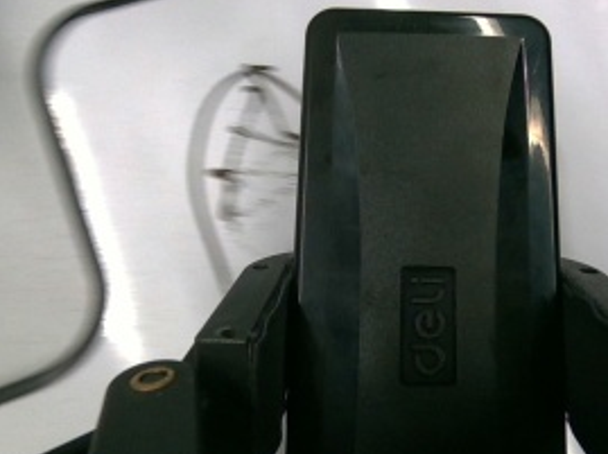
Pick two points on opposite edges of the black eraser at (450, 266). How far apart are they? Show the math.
Physical size ≈ 4.1 cm
Opposite edges: (297, 266), (554, 266)
Size in pixels = 554 - 297 = 257 px
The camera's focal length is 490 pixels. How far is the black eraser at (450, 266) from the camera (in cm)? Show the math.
Distance from the camera = focal length * physical size / size in pixels = 490 * 4.1 / 257 = 7.8 cm
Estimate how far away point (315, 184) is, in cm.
8.1
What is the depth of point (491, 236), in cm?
7.9
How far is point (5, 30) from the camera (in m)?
0.122
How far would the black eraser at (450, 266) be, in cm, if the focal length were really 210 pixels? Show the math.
Distance from the camera = focal length * physical size / size in pixels = 210 * 4.1 / 257 = 3.4 cm
